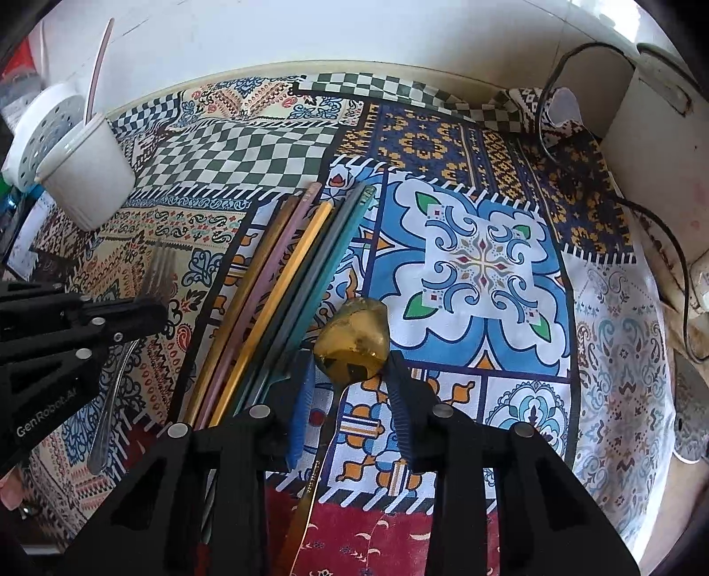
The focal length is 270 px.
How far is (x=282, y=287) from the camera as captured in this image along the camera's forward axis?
0.14 metres

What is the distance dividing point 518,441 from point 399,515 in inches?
2.79

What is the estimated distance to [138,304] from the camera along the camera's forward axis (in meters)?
0.12

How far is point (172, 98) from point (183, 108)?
33 mm

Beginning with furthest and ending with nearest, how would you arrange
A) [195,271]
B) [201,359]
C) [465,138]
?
[465,138] → [195,271] → [201,359]

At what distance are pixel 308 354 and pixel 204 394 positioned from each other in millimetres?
59

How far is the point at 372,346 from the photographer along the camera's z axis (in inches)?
4.42

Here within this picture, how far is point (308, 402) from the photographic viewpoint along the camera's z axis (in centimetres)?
9.6

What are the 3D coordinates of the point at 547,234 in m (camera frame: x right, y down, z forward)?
(0.150, -0.044, 0.162)

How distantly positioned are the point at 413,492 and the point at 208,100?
0.41m

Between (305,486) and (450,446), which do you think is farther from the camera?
(305,486)

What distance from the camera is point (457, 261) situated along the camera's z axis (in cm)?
15.1

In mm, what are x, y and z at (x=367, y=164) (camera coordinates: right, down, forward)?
(14, -92, 181)

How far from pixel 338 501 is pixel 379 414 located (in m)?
0.05

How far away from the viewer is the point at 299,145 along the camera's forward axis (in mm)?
190

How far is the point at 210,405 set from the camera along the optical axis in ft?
0.37

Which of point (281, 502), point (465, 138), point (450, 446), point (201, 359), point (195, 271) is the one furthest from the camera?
point (465, 138)

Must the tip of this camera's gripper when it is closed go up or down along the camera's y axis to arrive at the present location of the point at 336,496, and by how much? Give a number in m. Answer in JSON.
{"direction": "down", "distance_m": 0.054}

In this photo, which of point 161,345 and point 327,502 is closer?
point 327,502

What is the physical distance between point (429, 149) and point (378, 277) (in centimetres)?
13.7

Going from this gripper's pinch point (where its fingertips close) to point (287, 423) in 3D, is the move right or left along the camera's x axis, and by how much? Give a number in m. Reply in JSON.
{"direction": "left", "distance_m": 0.019}

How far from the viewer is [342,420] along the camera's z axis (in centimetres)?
11.3

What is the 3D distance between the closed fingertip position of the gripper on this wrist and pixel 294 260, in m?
0.07

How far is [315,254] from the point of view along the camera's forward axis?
151mm

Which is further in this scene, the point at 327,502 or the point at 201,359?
the point at 201,359

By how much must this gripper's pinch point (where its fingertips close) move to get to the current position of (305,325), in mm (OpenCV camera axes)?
(-21, -21, 3)

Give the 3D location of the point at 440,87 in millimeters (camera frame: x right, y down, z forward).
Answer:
(105, -230, 229)
